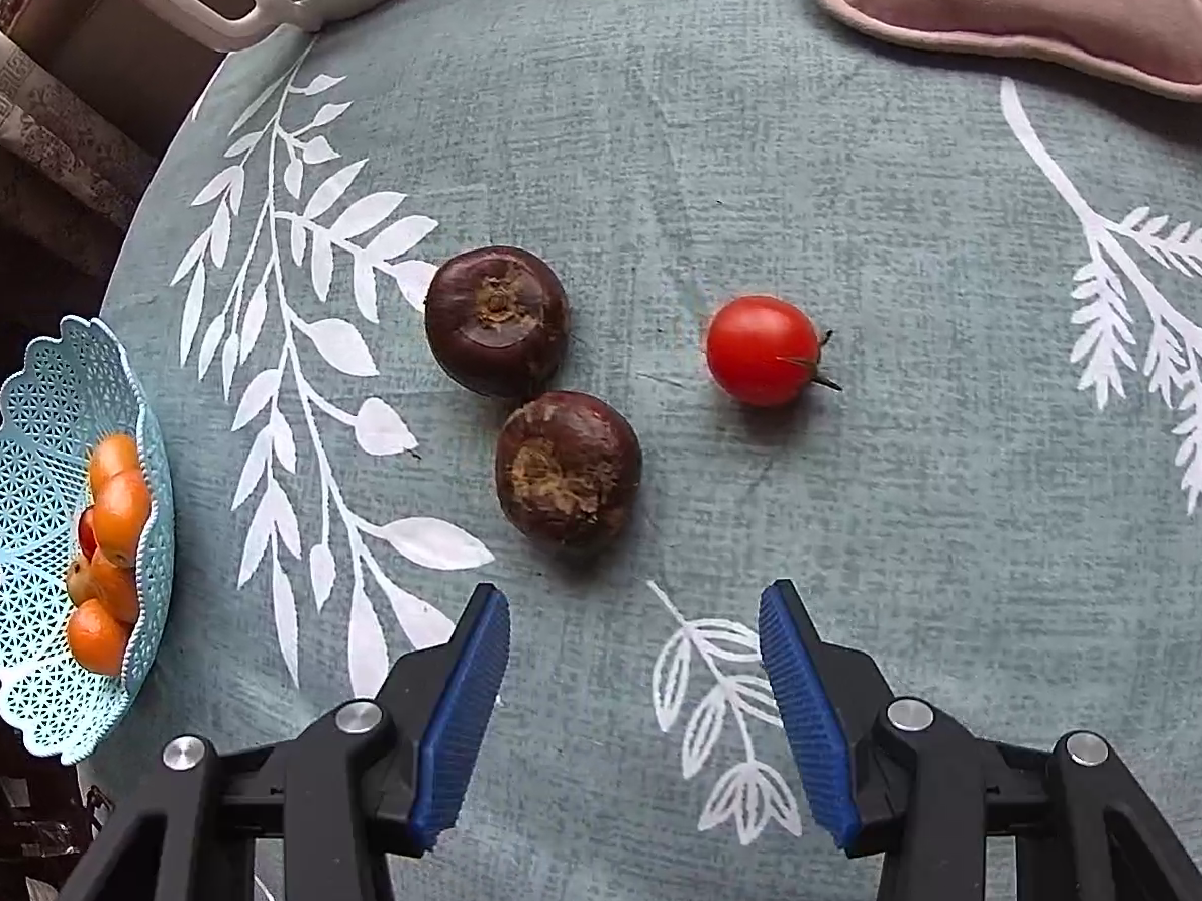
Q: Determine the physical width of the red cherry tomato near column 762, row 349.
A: 0.030 m, roughly.
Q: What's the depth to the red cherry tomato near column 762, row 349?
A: Approximately 0.142 m.
